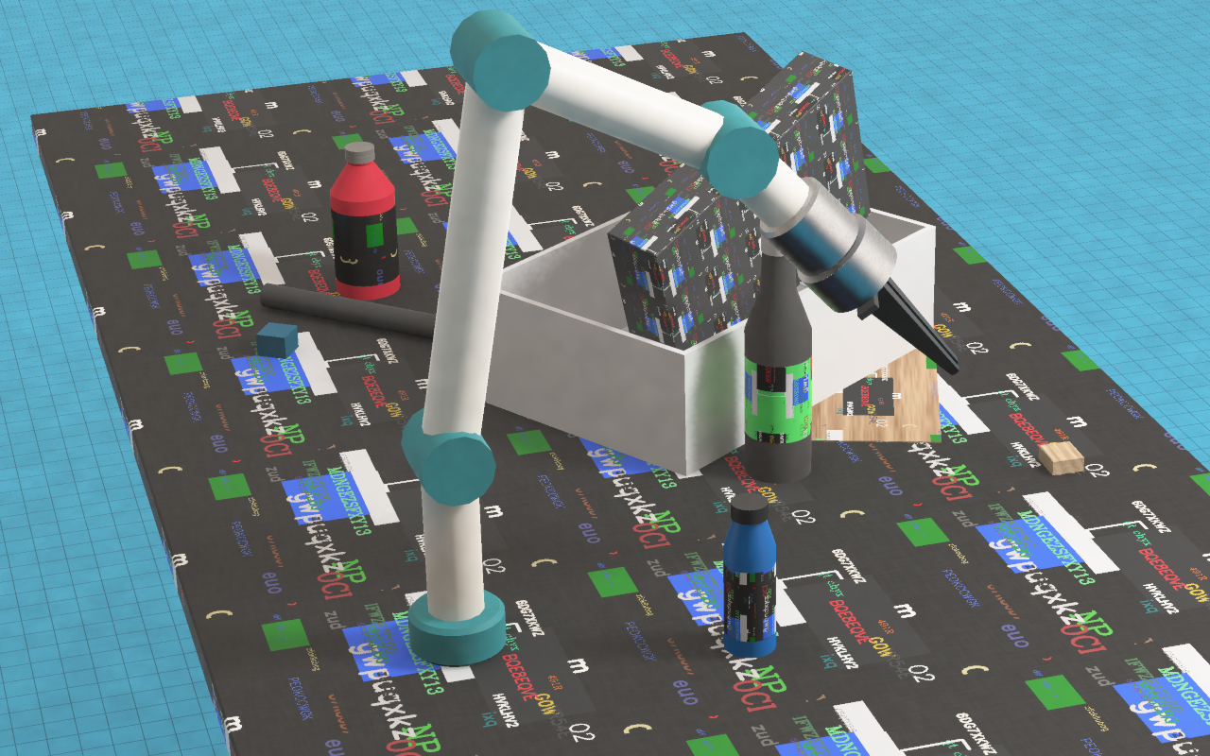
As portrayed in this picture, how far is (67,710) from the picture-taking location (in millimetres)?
3940

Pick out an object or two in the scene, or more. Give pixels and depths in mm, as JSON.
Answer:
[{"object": "block", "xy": [277, 340], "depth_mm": 2882}]

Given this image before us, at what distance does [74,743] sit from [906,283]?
1.544 metres

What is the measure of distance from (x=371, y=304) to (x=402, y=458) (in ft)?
0.986

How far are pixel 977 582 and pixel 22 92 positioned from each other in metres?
4.142

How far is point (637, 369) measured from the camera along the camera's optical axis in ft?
8.629

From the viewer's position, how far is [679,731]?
2249 mm

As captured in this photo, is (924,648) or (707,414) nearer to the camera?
(924,648)

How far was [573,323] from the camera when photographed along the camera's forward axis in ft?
8.748

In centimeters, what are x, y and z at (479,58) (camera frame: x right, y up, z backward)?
(-9.2, 23.4, -214.2)

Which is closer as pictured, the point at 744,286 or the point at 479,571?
the point at 479,571

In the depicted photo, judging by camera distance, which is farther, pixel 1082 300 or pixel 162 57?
pixel 162 57

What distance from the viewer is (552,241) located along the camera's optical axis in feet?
10.323

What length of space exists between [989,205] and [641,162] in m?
2.249

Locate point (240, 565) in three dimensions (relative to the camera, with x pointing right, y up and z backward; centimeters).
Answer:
(-31.2, -16.1, -250.7)

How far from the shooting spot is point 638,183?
329.4cm

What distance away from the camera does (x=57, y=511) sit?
14.644 ft

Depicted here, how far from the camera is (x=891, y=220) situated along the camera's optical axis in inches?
112.84
